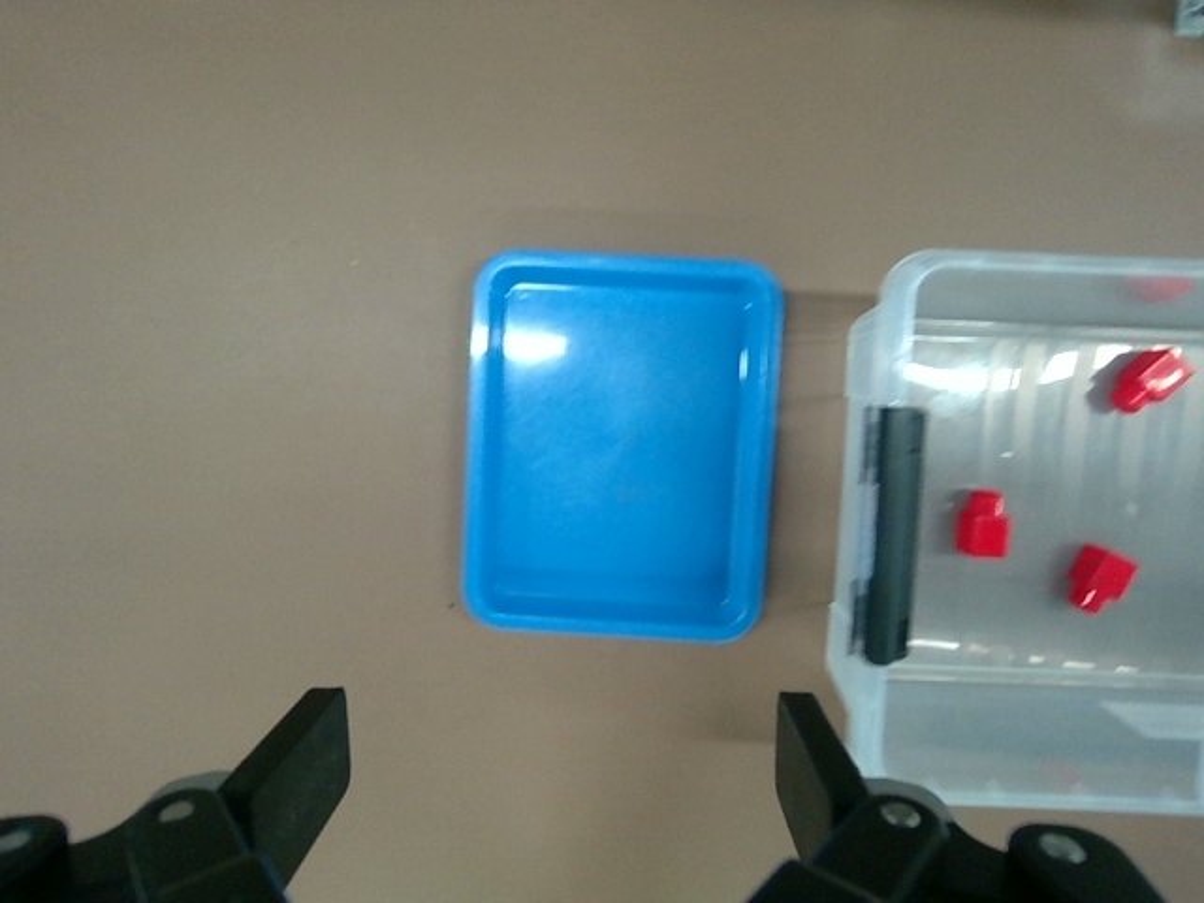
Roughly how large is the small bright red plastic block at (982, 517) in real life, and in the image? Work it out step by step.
Real size ≈ 5.8 cm
Edges: (982, 490), (982, 555)
Apparent size = 555 − 490 = 65 px
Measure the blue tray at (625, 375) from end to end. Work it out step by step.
Real size ≈ 33.3 cm
Edges: (609, 635), (630, 256)
Apparent size = √((630 − 609)² + (635 − 256)²) = 380 px
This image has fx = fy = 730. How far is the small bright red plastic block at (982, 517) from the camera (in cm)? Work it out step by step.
Distance = focal length × real size / apparent size = 730 × 5.8 / 65 = 65.1 cm
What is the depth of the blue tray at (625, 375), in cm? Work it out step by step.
Distance = focal length × real size / apparent size = 730 × 33.3 / 380 = 64.0 cm
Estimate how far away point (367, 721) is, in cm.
69.1
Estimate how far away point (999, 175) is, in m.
0.632
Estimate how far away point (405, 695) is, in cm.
68.8
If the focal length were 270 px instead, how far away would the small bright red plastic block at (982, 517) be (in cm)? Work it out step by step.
Distance = focal length × real size / apparent size = 270 × 5.8 / 65 = 24.1 cm
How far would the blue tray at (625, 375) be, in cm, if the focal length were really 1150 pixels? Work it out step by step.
Distance = focal length × real size / apparent size = 1150 × 33.3 / 380 = 100.8 cm
